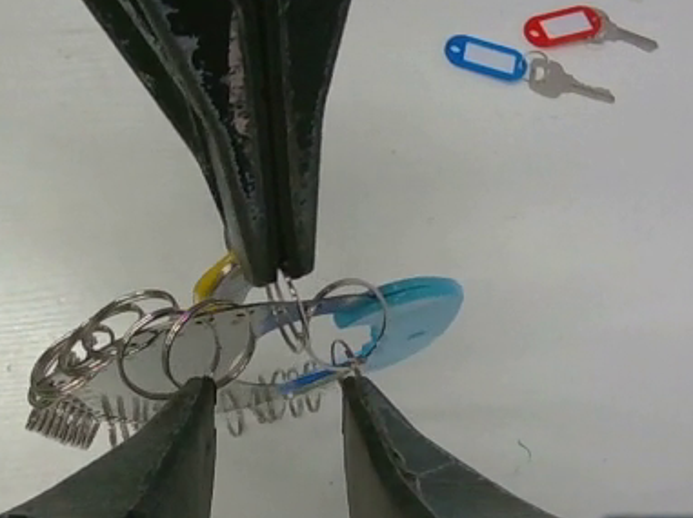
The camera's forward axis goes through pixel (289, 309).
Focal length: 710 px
<question>Find the blue-tagged key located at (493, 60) in the camera frame (x right, y down, z forward) and report its coordinates in m.</question>
<answer>(0.117, -0.142, 0.404)</answer>
<question>x, y, z in m of the red tag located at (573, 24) relative to the camera (x right, y down, z forward)?</question>
<answer>(0.170, -0.170, 0.421)</answer>
